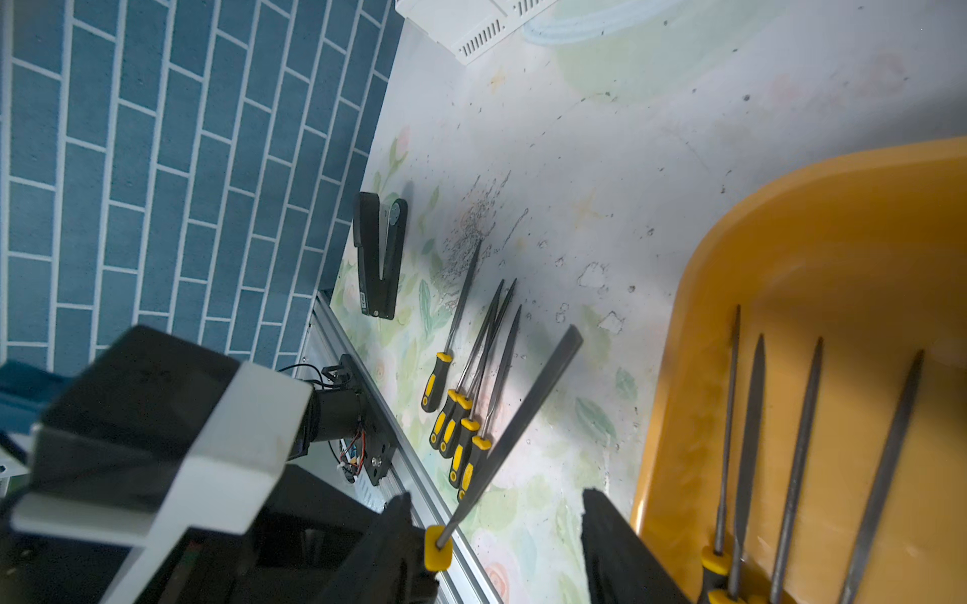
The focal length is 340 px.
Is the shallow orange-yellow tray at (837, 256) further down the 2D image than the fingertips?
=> No.
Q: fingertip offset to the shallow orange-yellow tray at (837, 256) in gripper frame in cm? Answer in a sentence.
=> The fingertips need to go 15.7cm right, 4.1cm up and 8.7cm forward.
